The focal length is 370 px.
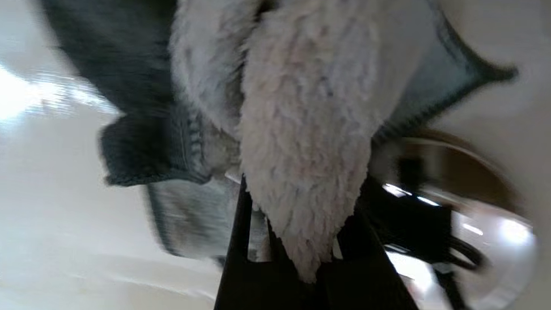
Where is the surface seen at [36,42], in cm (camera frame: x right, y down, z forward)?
(-10.4, -4.9, 15.2)

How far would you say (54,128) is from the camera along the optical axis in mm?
162

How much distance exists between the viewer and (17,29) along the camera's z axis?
15.0 cm

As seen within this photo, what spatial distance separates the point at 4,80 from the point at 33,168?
41 mm

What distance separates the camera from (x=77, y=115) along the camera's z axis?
0.530 feet

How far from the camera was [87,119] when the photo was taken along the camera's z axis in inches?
6.40

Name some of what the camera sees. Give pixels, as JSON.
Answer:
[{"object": "towel", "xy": [295, 98]}, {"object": "chrome drain plug", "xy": [465, 228]}]

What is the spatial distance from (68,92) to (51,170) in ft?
0.13

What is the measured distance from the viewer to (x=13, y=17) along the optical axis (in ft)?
0.49

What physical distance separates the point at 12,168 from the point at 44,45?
0.06 meters

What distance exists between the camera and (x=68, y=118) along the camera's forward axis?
0.530 feet

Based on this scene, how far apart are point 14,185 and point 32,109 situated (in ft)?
0.12

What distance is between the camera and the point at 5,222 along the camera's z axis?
0.17 meters

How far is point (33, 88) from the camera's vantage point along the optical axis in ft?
0.52

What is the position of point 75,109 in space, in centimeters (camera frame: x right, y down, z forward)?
(-9.2, -2.1, 16.1)
